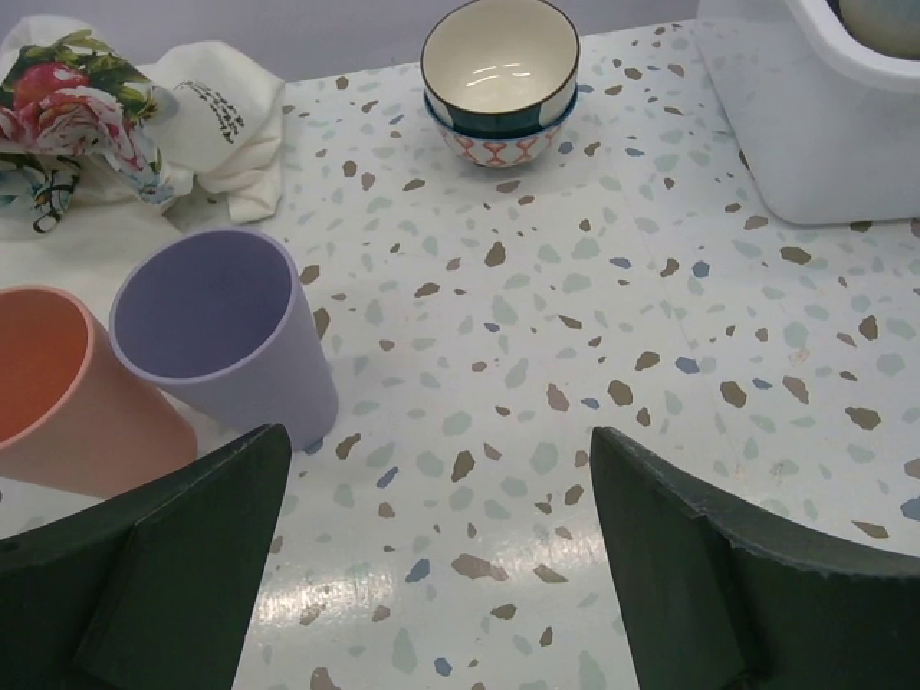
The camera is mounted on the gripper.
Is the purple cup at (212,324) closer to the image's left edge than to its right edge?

yes

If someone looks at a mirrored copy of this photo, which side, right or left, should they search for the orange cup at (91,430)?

right

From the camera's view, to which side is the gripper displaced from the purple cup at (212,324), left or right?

right

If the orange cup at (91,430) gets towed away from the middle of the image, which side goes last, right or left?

right

